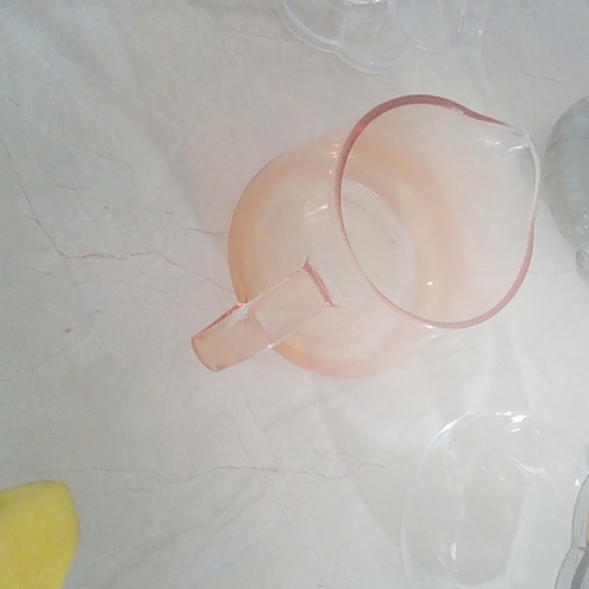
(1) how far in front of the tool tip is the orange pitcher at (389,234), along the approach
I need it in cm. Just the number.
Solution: 17.5
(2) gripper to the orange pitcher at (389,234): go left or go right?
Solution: right
